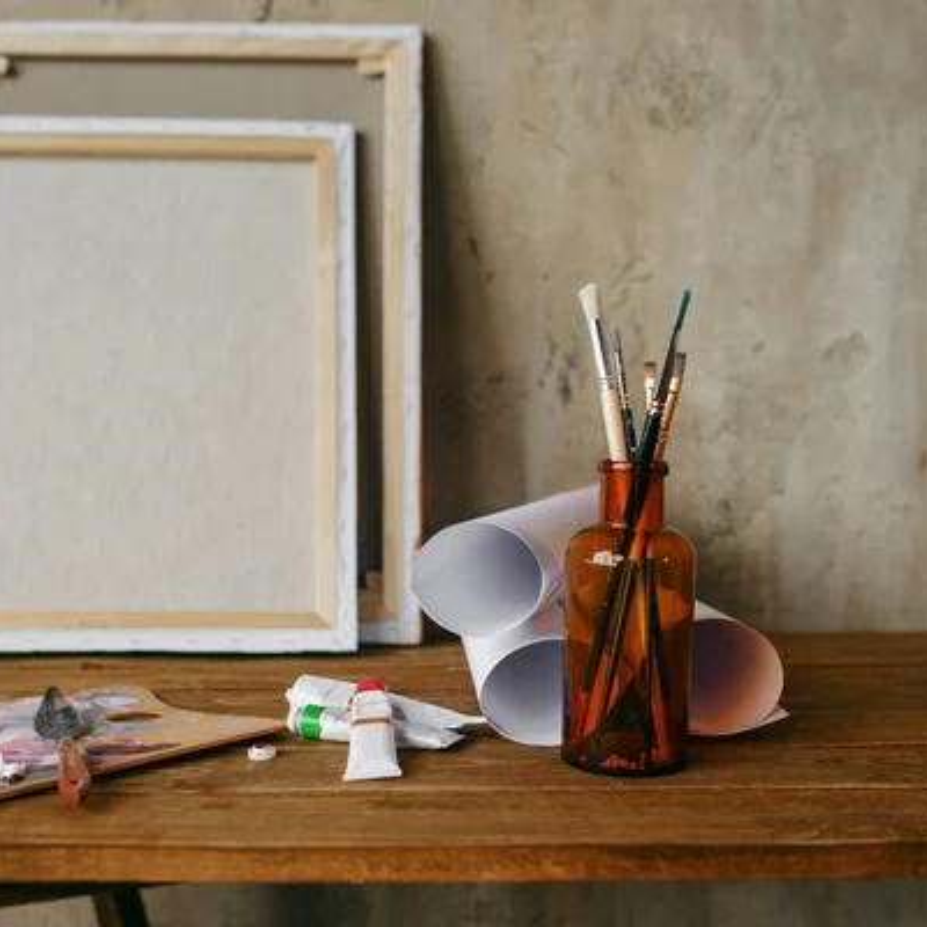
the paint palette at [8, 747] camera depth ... 90.8 centimetres.
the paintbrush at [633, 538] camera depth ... 88.5 centimetres.
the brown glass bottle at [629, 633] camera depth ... 88.3 centimetres.
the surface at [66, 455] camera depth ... 120.5 centimetres.
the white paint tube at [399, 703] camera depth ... 100.3 centimetres.
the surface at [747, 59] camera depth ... 129.7 centimetres.
